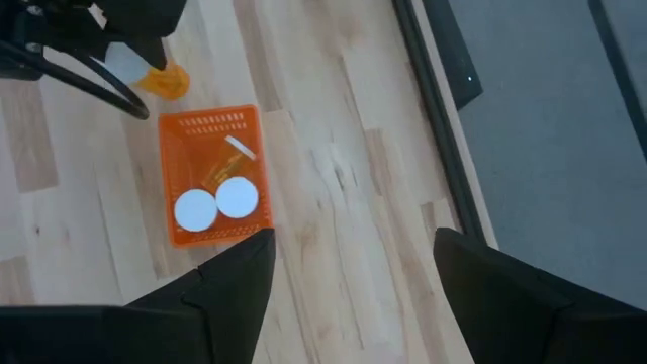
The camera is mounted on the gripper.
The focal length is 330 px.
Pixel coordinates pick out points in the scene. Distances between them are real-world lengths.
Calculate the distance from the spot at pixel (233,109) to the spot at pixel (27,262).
Approx. 0.309 metres.
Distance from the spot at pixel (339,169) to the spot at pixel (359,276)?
Approx. 0.144 metres.
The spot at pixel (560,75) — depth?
Approx. 1.449 metres.
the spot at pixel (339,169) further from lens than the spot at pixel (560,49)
No.
